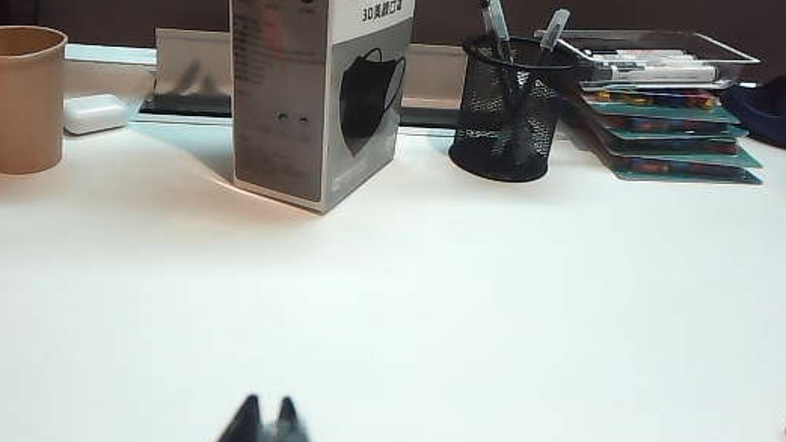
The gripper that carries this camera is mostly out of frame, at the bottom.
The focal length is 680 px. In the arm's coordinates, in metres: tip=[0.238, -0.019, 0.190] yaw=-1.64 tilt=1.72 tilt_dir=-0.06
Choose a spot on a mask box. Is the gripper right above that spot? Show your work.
Mask box: pixel (322, 56)
Where the gripper would land: below the picture
Offset right in the picture ≈ -0.002 m
Offset up in the picture ≈ 0.356 m
Picture right, in the arm's axes = (cos(yaw), sin(yaw)) = (cos(-1.64), sin(-1.64)) = (-0.069, -0.998)
Picture up, in the arm's axes = (-sin(yaw), cos(yaw)) = (0.998, -0.069)
Move = offset right · picture right + offset up · picture up = -0.002 · (-0.069, -0.998) + 0.356 · (0.998, -0.069) = (0.355, -0.023) m
Goal = tip + move = (0.238, -0.019) + (0.355, -0.023) = (0.593, -0.042) m
Distance to move = √(0.355² + (-0.023)²) = 0.356 m
Lined up (within 0.02 m)? 0.356 ≥ 0.02, so no
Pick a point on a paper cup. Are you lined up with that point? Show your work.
Paper cup: pixel (12, 94)
Where the gripper would land: below the picture
Offset right in the picture ≈ -0.216 m
Offset up in the picture ≈ 0.382 m
Picture right, in the arm's axes = (cos(yaw), sin(yaw)) = (cos(-1.64), sin(-1.64)) = (-0.069, -0.998)
Picture up, in the arm's axes = (-sin(yaw), cos(yaw)) = (0.998, -0.069)
Move = offset right · picture right + offset up · picture up = -0.216 · (-0.069, -0.998) + 0.382 · (0.998, -0.069) = (0.396, 0.189) m
Goal = tip + move = (0.238, -0.019) + (0.396, 0.189) = (0.634, 0.170) m
Distance to move = √(0.396² + 0.189²) = 0.439 m
Lined up (within 0.02 m)? 0.439 ≥ 0.02, so no
